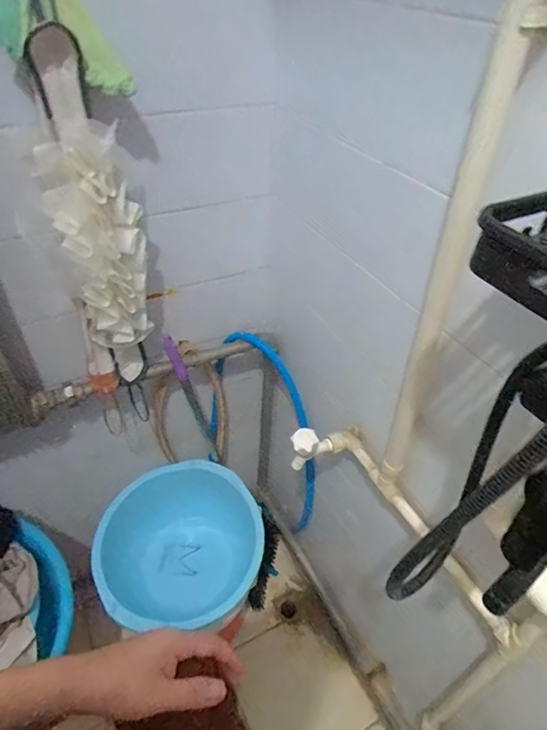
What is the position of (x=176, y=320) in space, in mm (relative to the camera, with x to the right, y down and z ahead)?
(-194, -90, 925)

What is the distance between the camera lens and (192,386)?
1.018m

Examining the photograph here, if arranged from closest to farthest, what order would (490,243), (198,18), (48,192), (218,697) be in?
(490,243) < (218,697) < (48,192) < (198,18)

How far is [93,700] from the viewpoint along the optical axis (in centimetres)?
36.0

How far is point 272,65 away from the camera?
0.818 m

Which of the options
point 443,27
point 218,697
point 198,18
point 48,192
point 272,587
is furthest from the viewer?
point 272,587

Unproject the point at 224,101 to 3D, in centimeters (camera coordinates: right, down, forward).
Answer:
(-8.3, -44.7, 78.5)

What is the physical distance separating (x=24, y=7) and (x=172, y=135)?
246 millimetres

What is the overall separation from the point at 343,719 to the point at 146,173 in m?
1.307

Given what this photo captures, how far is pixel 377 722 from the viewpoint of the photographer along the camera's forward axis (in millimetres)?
1151

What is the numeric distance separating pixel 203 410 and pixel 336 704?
0.820m

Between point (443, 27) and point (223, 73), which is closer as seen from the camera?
point (223, 73)

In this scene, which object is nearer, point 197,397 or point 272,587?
point 197,397

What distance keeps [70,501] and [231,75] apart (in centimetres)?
99.0

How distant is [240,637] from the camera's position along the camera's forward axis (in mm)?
1236

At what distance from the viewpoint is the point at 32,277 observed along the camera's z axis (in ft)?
2.310

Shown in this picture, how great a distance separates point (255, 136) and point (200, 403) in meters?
0.573

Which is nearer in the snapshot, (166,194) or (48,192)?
(48,192)

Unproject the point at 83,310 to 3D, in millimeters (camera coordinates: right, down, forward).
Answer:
(-321, -92, 780)

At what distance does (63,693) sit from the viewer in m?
0.356

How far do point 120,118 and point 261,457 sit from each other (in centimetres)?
90.1

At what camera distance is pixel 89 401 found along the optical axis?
87.2 cm

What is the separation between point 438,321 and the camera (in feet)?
1.812
